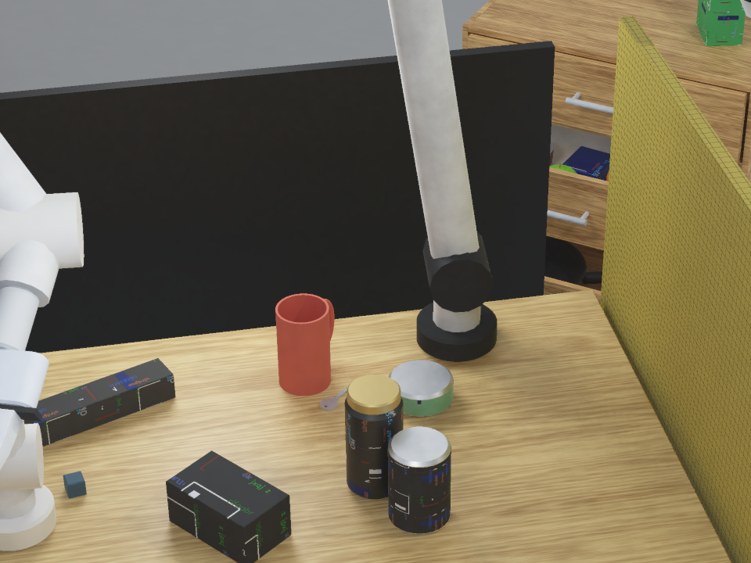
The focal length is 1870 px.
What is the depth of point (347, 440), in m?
2.232
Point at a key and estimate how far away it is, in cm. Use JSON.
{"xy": [331, 402], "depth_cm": 241.9}
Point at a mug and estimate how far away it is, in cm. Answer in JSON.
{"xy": [304, 343], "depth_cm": 239.0}
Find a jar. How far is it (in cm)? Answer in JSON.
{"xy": [371, 432], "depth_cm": 219.9}
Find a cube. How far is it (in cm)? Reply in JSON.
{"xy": [74, 485], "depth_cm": 226.0}
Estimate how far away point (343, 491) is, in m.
2.275
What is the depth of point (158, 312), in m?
2.864
